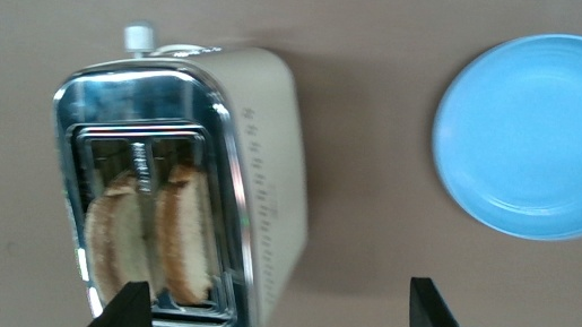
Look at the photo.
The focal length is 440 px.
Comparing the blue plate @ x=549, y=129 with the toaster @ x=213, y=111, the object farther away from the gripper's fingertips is the blue plate.
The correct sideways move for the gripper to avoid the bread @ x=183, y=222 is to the right.
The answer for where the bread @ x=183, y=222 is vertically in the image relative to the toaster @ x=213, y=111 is down.
